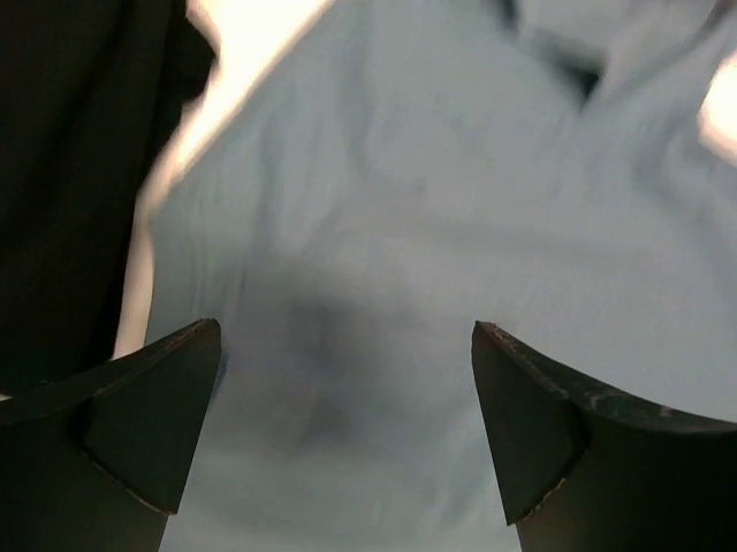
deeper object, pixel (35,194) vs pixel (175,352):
pixel (35,194)
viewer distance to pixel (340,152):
25 cm
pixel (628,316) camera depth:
29 cm
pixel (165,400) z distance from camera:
11 cm
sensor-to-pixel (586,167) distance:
28 cm
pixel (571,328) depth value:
28 cm
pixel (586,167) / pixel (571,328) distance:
10 cm
